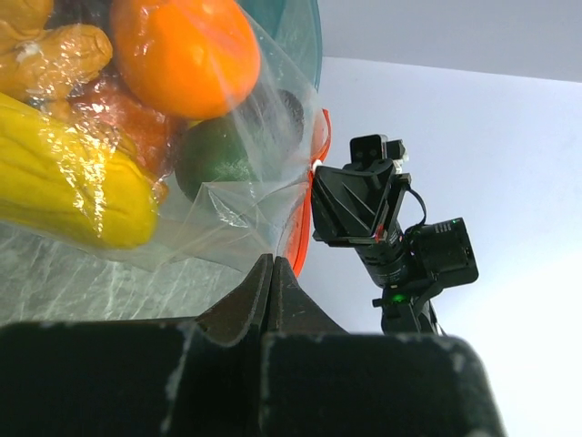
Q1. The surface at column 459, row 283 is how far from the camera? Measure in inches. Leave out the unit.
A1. 15.2

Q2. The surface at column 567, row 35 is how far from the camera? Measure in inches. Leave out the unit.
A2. 27.9

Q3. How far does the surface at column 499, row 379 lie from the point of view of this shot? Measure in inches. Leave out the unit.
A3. 29.2

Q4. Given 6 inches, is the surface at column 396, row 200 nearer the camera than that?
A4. No

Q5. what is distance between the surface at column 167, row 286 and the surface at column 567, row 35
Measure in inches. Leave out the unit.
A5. 34.9

